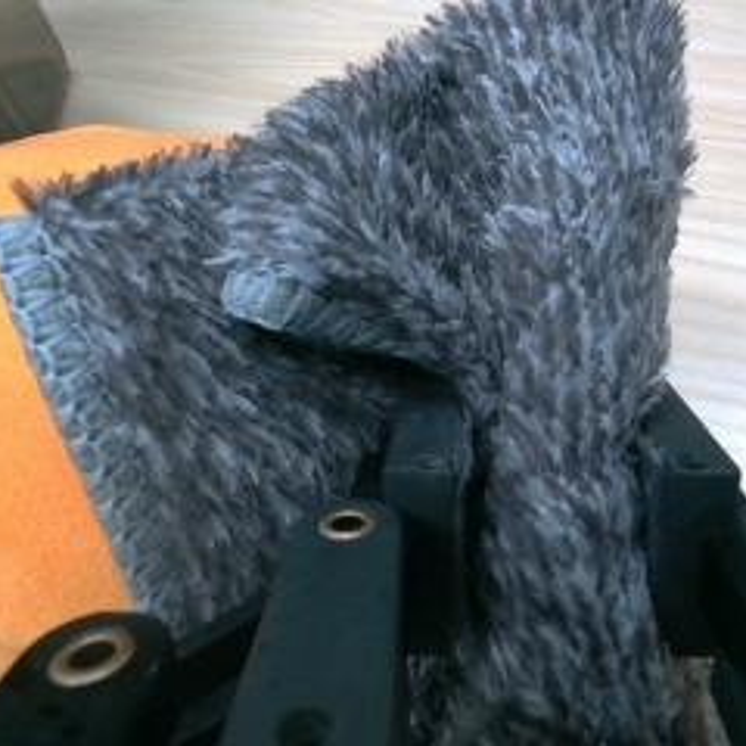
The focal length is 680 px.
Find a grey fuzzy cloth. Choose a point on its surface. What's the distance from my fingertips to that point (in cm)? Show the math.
Where the fingertips would meet: pixel (524, 424), depth ≈ 11.2 cm
Grey fuzzy cloth: pixel (433, 225), depth ≈ 9.2 cm
Ahead = object depth - fingertip depth = 9.2 - 11.2 = -2.0 cm
Right of the fingertips ≈ -1.4 cm
Down from the fingertips ≈ -2.9 cm
Total distance = √(ahead² + right² + down²) = √((-2.0)² + (-1.4)² + (-2.9)²) = 3.8 cm
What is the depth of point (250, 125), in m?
0.290
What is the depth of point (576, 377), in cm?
8.1
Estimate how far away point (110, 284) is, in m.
0.087
